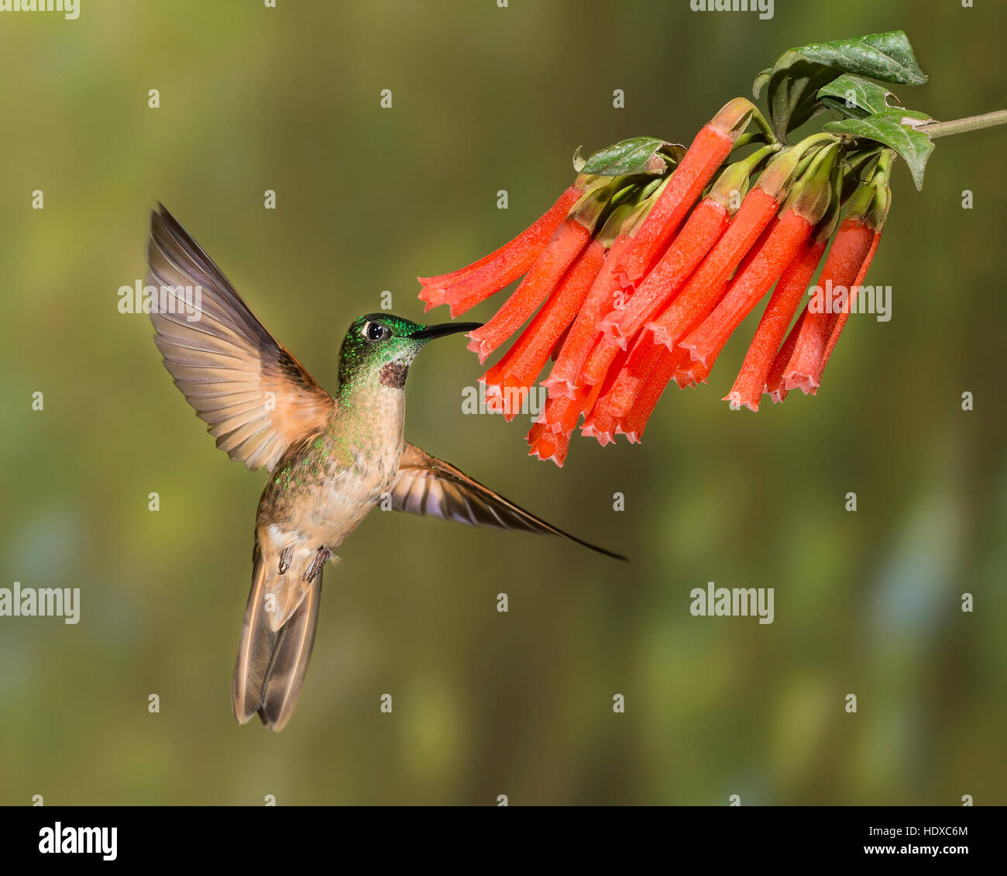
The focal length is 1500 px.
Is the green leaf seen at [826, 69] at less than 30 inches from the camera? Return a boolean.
True

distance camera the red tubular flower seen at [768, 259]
Around 13.0 inches

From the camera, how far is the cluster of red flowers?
Around 12.9 inches

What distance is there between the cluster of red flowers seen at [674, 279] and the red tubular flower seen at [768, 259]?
Around 0.8 inches

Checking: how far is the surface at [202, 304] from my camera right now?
Around 17.6 inches

